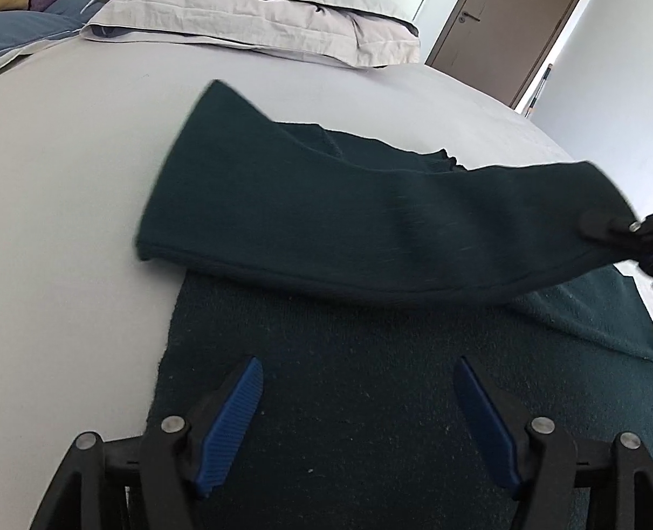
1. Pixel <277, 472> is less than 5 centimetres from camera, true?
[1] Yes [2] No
2
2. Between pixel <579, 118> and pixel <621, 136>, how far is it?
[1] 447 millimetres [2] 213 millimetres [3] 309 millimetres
1
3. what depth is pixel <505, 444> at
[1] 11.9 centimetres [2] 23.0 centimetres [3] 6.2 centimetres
3
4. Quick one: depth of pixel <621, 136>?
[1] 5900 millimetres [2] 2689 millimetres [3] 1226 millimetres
3
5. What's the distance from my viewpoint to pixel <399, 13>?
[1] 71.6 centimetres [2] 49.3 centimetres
2
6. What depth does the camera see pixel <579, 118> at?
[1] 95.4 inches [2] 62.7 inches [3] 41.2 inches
2
